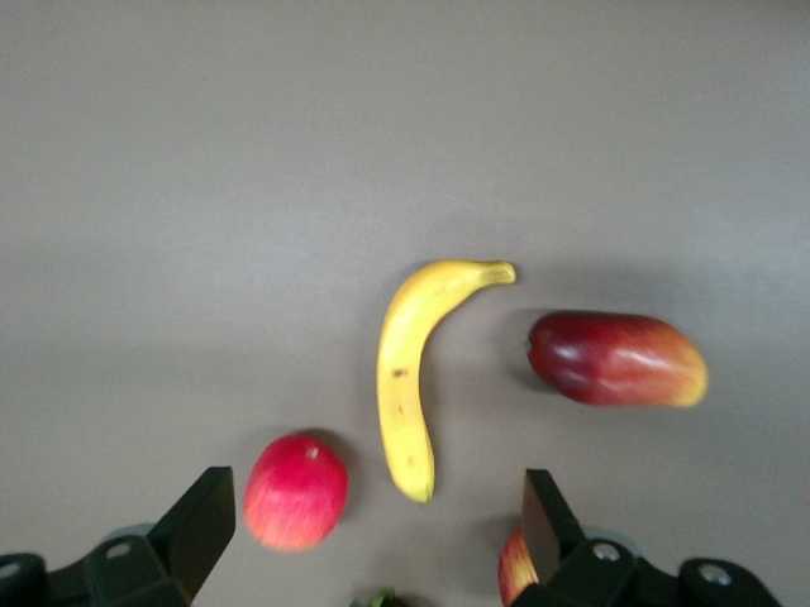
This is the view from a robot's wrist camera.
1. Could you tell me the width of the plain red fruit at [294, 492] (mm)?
Around 71 mm.
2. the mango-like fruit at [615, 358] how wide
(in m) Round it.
Around 0.06 m.
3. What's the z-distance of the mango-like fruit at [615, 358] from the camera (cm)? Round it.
Around 32 cm.
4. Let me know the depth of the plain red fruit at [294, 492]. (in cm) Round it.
Around 34 cm.
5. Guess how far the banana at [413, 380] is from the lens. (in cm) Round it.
Around 35 cm.
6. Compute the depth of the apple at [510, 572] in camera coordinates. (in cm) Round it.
Around 35 cm.
